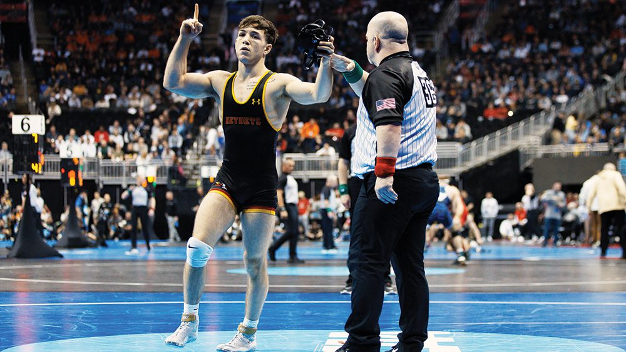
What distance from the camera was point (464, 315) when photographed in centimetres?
803

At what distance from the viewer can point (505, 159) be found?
29.4m

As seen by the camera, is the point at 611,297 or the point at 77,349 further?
the point at 611,297

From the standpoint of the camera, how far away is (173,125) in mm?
29359

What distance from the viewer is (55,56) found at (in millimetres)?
34719

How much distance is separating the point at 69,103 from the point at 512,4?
19.9m

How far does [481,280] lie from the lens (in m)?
12.0

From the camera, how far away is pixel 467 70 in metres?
33.9

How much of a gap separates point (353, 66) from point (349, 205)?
3.86 meters

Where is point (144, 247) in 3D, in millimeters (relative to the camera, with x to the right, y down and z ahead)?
(-4371, 1857, 22172)

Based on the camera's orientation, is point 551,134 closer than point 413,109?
No

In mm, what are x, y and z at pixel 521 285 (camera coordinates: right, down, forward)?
(2769, 1457, 11352)

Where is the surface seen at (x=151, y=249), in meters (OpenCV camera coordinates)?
(-3.96, 1.80, 20.94)

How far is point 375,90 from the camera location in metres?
5.20

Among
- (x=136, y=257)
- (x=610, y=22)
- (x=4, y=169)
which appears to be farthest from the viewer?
(x=610, y=22)

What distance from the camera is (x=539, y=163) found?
92.9 ft

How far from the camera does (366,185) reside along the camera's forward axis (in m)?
5.40

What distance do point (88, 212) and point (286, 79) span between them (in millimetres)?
20912

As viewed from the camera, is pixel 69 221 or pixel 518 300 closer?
pixel 518 300

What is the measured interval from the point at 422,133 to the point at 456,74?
29.3 metres

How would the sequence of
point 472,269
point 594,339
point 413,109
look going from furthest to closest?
point 472,269 → point 594,339 → point 413,109

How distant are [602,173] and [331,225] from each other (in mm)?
6097

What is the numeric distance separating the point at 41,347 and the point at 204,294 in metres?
4.10
